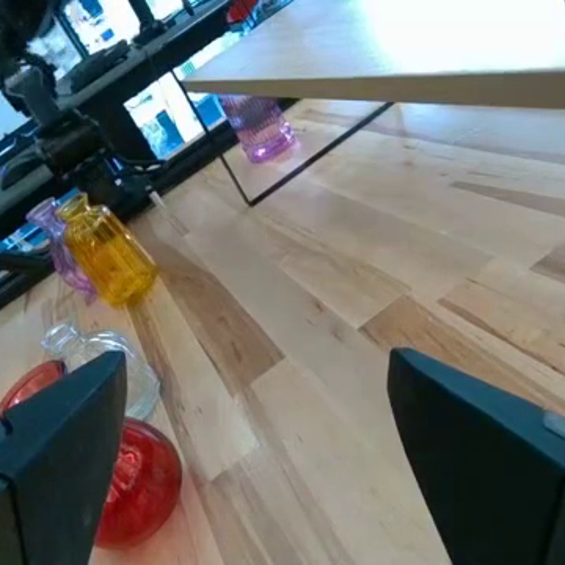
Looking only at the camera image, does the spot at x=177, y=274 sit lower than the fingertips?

no

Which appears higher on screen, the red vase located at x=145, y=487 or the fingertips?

the fingertips

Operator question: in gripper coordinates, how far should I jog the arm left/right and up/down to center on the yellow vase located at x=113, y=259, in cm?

11.0 cm left and 10.0 cm down

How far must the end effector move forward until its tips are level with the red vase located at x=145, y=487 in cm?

11.5 cm

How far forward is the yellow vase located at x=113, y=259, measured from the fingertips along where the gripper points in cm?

38.5 cm

